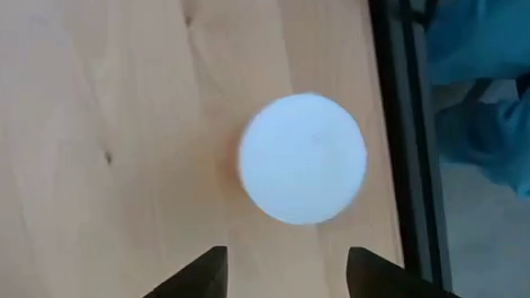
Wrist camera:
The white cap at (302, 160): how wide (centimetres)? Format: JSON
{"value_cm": 4.4}
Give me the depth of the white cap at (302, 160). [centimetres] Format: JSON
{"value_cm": 12.2}
